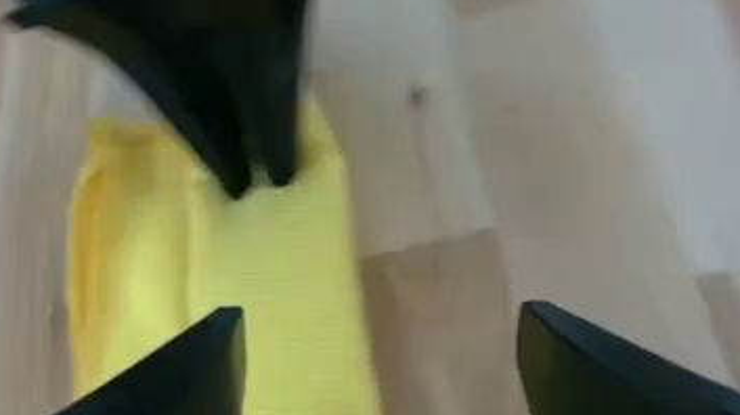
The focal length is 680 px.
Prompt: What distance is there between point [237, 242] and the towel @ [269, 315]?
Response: 2.5 centimeters.

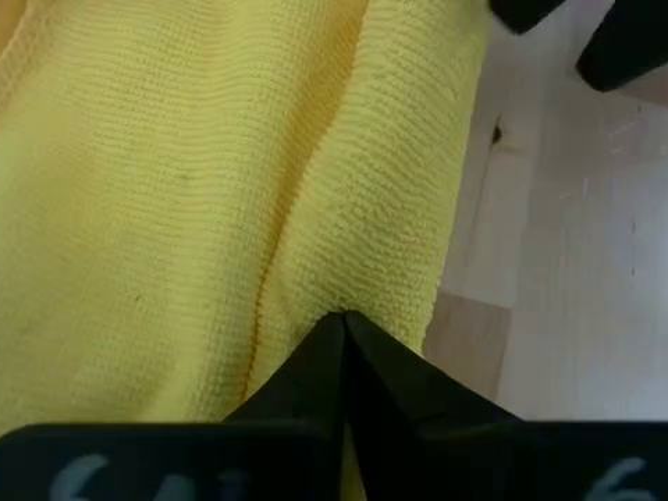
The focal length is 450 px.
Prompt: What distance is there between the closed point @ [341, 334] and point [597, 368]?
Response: 7.7 centimeters.

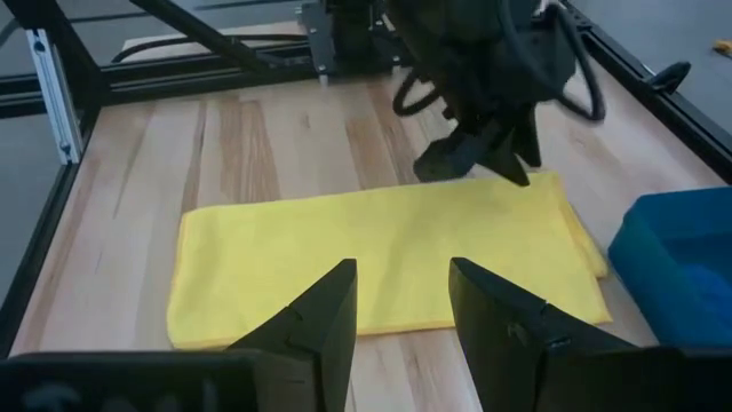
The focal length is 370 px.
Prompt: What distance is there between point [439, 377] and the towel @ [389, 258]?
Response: 11.3 centimeters.

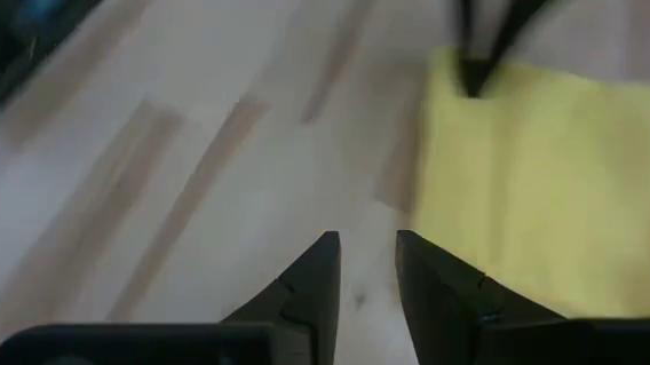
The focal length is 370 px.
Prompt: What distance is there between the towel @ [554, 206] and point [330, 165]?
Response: 13.8 centimeters.

